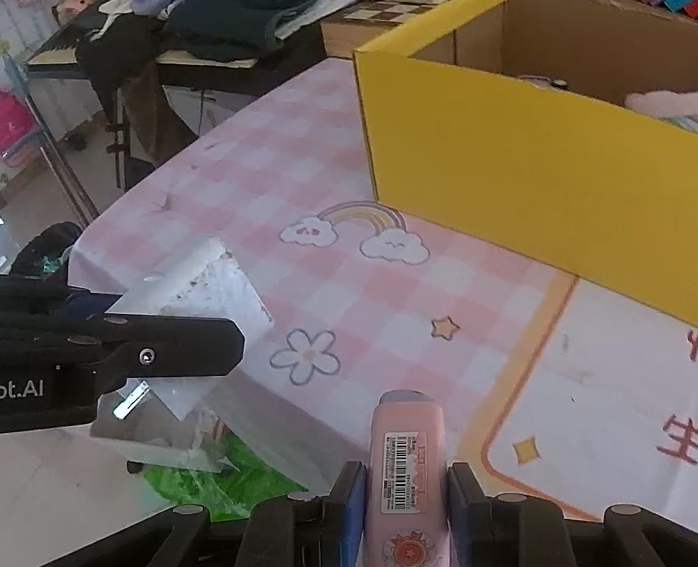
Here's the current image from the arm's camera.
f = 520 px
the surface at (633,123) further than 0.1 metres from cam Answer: yes
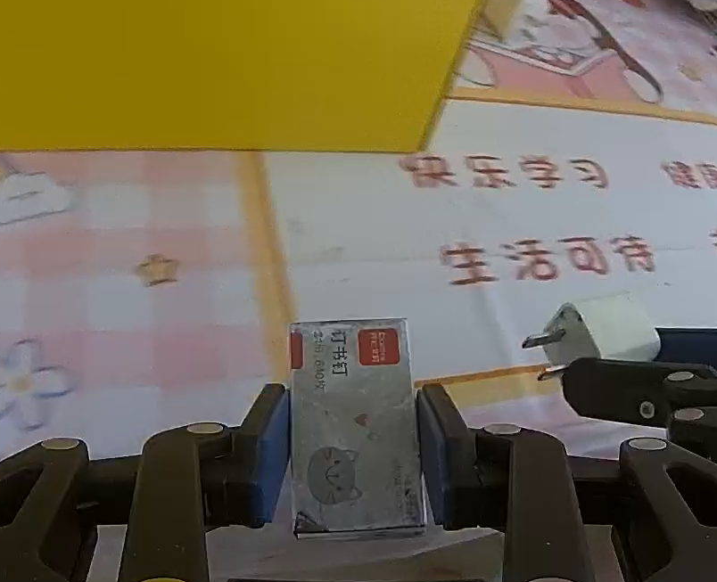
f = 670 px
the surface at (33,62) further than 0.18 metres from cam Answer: yes
